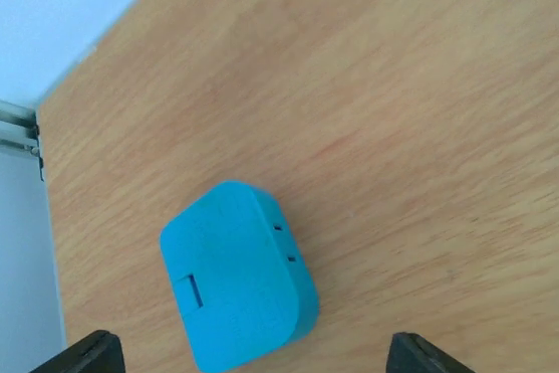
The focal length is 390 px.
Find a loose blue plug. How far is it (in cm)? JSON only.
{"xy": [237, 277], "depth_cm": 14.2}
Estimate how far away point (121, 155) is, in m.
0.22
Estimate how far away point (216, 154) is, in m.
0.18
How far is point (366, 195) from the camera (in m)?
0.14
